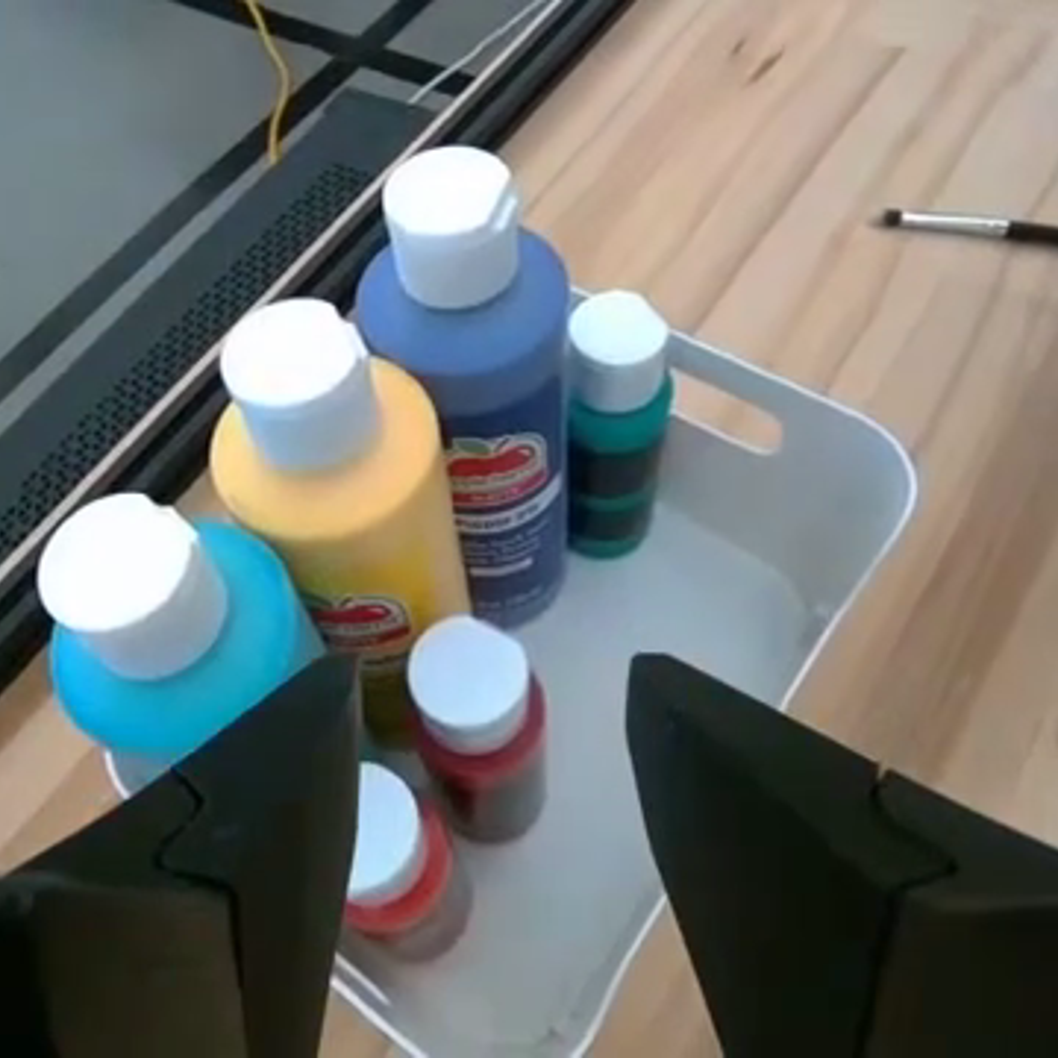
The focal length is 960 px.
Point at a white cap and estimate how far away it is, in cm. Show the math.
Pixel: (133, 589)
Endpoints: (69, 518), (202, 651)
Apparent size = sqrt((202 - 69)^2 + (651 - 518)^2) = 188 px
Actual size: about 3.2 cm
Distance = focal length * actual size / apparent size = 960 * 3.2 / 188 = 16.3 cm
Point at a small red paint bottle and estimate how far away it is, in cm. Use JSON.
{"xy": [474, 686], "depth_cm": 20.9}
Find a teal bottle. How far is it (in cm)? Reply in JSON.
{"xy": [618, 327], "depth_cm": 25.5}
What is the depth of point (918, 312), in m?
0.373
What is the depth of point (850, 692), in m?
0.301
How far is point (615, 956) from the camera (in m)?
0.267
